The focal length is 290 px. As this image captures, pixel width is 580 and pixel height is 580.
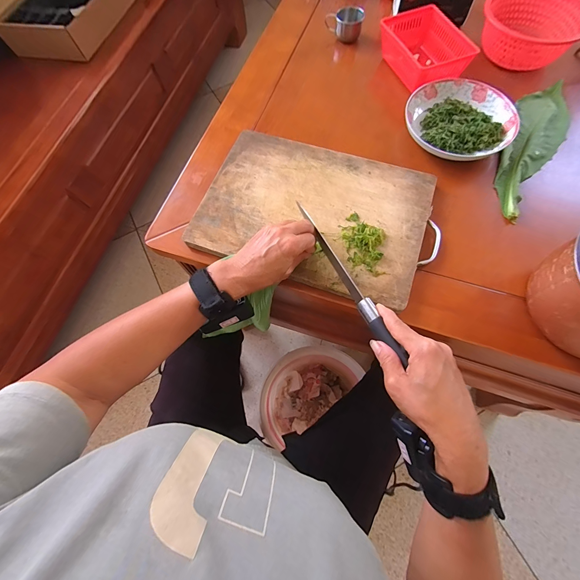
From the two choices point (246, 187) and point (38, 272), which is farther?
point (38, 272)

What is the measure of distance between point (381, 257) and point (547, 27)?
61.3 centimetres

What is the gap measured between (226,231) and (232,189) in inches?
3.14

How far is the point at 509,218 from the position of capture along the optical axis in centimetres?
44.4

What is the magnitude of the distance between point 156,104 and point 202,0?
519 mm

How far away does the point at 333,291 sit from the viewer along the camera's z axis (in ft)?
1.335

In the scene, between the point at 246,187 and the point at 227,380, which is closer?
the point at 246,187

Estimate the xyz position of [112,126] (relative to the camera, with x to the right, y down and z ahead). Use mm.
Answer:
(-528, -484, 863)

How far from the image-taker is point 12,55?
2.763 feet

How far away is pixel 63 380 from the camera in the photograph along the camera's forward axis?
269 mm

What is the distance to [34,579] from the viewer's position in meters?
0.133

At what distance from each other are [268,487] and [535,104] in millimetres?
736

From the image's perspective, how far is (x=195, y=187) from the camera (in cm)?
49.4

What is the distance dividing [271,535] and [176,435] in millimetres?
106

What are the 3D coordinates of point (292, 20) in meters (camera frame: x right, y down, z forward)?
(0.006, -0.604, 0.650)

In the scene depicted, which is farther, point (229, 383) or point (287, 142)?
point (229, 383)

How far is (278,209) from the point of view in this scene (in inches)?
17.73

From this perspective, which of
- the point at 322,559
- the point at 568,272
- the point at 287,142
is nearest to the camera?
the point at 322,559

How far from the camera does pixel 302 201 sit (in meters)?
0.454

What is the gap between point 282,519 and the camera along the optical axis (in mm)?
209

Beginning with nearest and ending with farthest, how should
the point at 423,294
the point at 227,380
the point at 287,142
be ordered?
the point at 423,294 < the point at 287,142 < the point at 227,380

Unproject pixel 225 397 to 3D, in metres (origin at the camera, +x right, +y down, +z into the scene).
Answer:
(-0.123, 0.204, 0.549)

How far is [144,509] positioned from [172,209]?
16.34 inches
